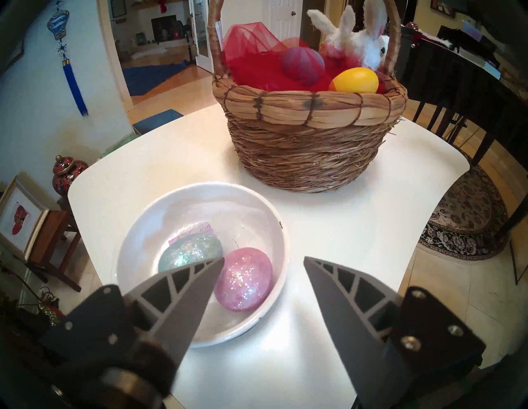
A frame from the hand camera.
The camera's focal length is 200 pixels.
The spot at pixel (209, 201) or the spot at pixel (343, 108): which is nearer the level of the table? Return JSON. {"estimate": "spot at pixel (209, 201)"}
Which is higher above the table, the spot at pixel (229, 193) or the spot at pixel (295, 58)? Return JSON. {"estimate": "spot at pixel (295, 58)"}
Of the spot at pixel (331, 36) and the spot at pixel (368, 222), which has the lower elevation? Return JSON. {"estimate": "spot at pixel (368, 222)"}
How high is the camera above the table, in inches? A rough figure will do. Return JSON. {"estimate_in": 7}
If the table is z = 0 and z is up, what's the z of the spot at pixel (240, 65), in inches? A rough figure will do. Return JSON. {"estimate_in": 5}
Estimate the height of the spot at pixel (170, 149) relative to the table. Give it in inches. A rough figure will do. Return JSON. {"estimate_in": 0}
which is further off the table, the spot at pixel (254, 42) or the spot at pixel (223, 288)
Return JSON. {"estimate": "spot at pixel (254, 42)"}
